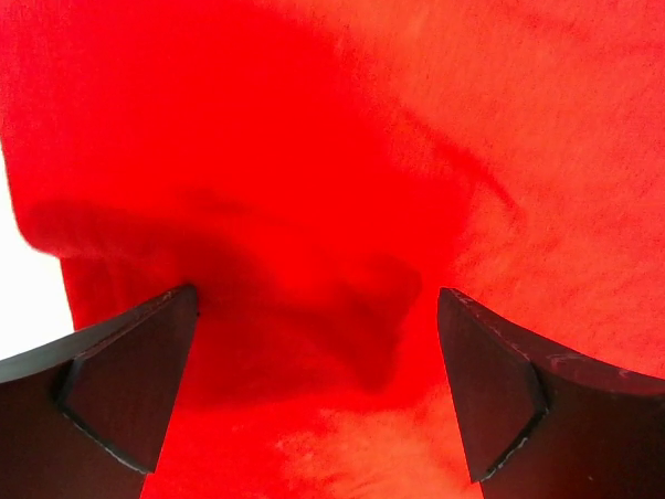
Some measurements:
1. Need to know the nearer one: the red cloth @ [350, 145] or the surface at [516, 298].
The red cloth @ [350, 145], it seems.
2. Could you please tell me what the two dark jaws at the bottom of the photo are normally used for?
Gripping and holding objects
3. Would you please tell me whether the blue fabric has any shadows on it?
The fabric is actually red rather than blue, and it does have darker shadowed areas on it.
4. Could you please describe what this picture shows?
The picture shows a close-up of bright red fabric filling most of the view, with two dark gripper jaws at the lower left and right and a white area at the left edge.
